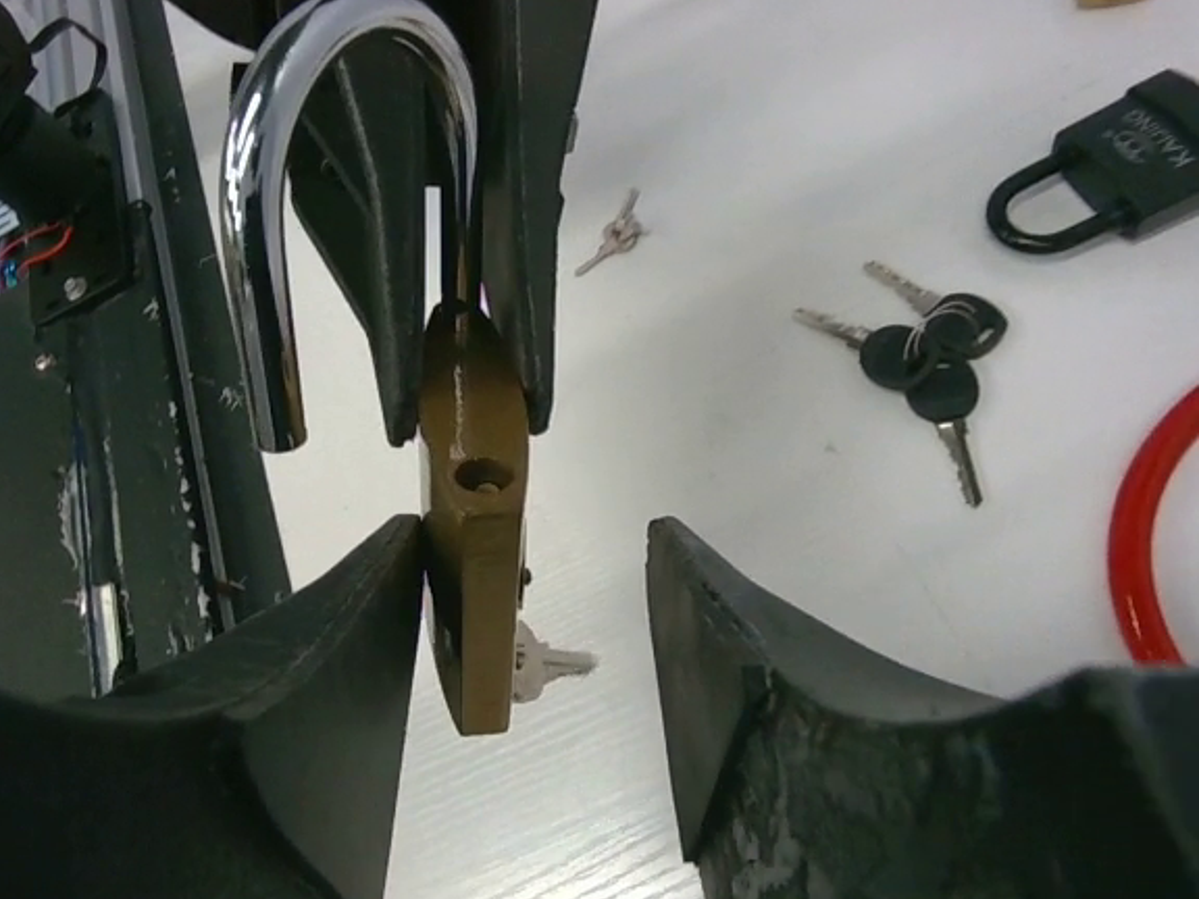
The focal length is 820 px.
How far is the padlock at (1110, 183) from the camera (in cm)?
32.9
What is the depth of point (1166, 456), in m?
0.278
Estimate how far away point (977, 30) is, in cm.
38.5
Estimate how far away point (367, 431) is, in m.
0.395
